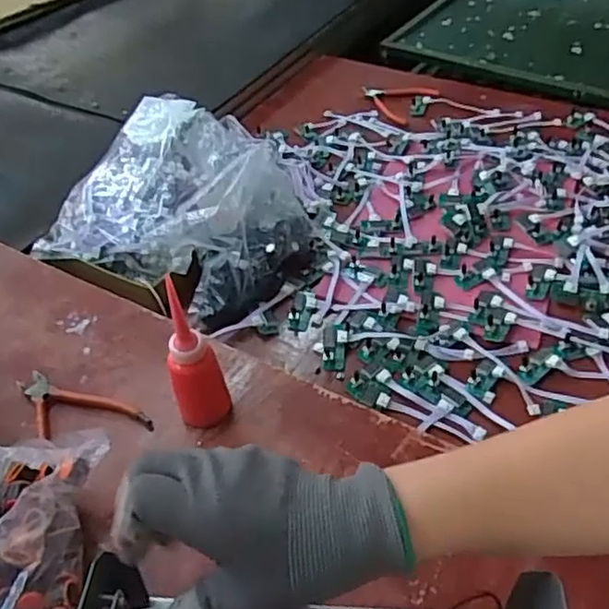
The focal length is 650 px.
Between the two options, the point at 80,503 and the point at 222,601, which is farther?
the point at 80,503

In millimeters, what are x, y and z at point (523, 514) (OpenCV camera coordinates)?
(111, 107, 331)

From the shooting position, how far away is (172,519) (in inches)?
12.00

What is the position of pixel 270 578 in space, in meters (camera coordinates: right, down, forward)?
(-0.015, 0.126, 0.300)

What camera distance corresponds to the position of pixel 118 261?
84.9 centimetres

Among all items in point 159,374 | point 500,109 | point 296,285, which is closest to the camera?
point 159,374

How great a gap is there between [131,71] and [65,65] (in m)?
0.184

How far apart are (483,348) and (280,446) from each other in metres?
0.294

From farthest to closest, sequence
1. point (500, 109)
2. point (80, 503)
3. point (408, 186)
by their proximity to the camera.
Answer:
point (500, 109) → point (408, 186) → point (80, 503)

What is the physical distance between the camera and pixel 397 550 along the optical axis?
305 mm

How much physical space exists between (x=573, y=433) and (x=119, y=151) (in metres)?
0.746

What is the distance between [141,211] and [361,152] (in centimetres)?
38.5

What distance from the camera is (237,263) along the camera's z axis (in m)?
0.813

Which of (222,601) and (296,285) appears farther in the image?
(296,285)

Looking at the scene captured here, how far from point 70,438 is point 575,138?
86.6 centimetres

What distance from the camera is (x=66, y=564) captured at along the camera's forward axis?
19.05 inches

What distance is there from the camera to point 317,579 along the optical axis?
0.990ft

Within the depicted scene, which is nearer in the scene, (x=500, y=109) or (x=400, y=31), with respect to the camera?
(x=500, y=109)

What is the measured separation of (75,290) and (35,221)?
0.911ft

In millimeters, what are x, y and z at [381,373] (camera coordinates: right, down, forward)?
(87, 77, 734)

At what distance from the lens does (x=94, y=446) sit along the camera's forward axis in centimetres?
53.2

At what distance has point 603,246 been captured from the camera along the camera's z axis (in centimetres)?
83.8

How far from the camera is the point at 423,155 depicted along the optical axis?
40.08 inches
